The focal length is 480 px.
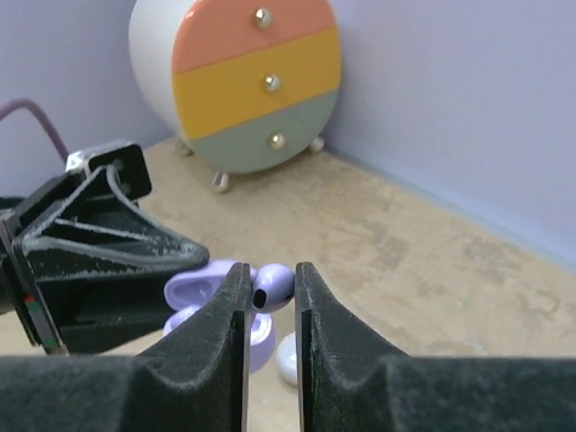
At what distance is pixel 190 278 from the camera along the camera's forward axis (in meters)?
0.210

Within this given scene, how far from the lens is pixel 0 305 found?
0.249m

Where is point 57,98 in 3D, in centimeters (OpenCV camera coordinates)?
(-32.9, -16.7, 66.9)

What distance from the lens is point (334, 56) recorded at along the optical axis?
1.985ft

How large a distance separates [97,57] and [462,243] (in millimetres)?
556

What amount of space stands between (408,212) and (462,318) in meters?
0.162

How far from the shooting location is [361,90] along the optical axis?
637 mm

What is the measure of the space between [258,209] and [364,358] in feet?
1.734

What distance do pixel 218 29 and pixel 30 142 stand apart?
1.140 ft

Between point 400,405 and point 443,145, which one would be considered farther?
point 443,145

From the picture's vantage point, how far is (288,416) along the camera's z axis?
0.382 m

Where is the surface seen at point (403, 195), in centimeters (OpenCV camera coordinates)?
(14.3, -2.5, 59.7)

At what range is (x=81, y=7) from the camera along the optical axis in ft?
2.100

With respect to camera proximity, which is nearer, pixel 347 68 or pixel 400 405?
pixel 400 405

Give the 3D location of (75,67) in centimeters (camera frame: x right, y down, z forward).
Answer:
(-30.1, -21.1, 66.7)

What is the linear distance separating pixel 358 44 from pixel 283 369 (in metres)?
0.417

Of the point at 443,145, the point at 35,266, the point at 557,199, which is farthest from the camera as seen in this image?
the point at 443,145

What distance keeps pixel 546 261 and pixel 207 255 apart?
408mm

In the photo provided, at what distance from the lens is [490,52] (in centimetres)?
48.1

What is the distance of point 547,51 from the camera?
17.32 inches

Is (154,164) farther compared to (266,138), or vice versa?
(154,164)

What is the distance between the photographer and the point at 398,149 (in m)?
0.634

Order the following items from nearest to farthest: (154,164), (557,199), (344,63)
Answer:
(557,199) < (344,63) < (154,164)
